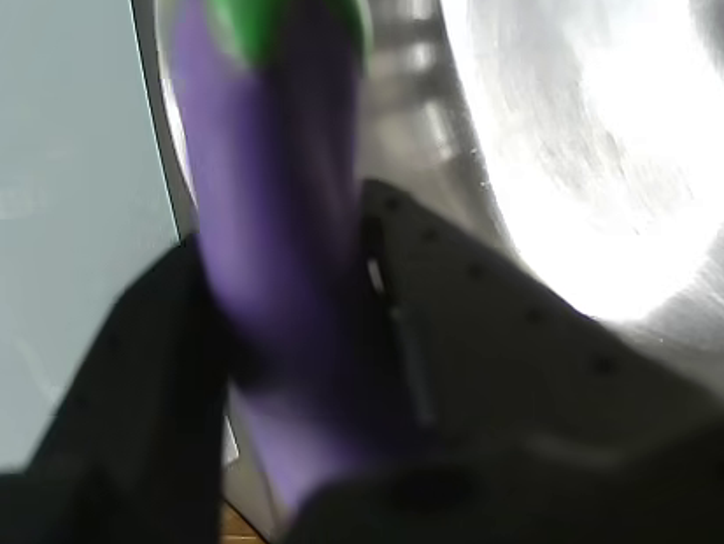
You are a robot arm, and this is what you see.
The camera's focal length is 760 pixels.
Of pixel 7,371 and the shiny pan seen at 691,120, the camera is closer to the shiny pan seen at 691,120.
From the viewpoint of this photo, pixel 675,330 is 8.9 inches away.
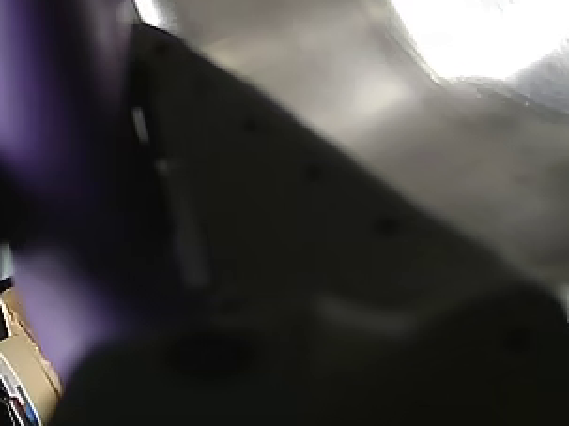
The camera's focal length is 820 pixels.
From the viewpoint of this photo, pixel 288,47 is 11.1 inches away.
